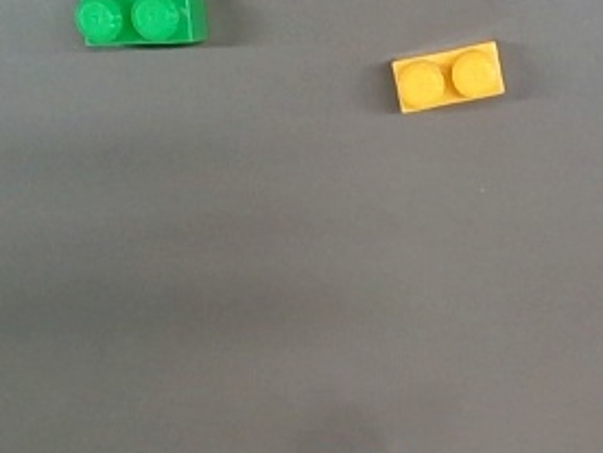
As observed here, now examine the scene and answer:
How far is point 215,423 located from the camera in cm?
60.9

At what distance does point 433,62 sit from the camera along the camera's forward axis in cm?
49.2

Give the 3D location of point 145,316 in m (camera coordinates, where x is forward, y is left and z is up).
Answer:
(0.595, 0.104, -0.061)

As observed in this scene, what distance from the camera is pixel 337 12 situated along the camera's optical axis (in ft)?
1.73

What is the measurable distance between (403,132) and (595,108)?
0.406 ft

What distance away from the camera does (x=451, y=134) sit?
1.760ft

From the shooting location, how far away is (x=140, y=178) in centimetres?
57.1

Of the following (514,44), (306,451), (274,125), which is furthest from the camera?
(306,451)

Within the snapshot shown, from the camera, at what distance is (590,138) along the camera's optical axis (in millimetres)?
525

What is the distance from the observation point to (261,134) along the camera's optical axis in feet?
1.81

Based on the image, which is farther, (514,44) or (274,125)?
(274,125)

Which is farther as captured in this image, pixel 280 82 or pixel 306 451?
pixel 306 451

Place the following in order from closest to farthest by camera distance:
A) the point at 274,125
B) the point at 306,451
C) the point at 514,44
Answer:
the point at 514,44
the point at 274,125
the point at 306,451

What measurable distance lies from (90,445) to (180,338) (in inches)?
4.23

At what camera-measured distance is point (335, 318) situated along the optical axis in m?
0.58

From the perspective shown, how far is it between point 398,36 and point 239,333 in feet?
0.74

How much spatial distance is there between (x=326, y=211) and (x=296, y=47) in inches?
4.19

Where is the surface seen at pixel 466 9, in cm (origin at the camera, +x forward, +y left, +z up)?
(51.6, -10.2, 13.4)

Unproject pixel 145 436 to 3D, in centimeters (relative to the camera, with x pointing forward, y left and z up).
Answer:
(61.8, 10.8, -14.8)

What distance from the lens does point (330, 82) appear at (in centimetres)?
53.9

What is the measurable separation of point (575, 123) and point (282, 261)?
0.695 feet

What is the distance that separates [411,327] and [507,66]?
0.18 metres

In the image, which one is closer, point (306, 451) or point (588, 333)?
point (588, 333)
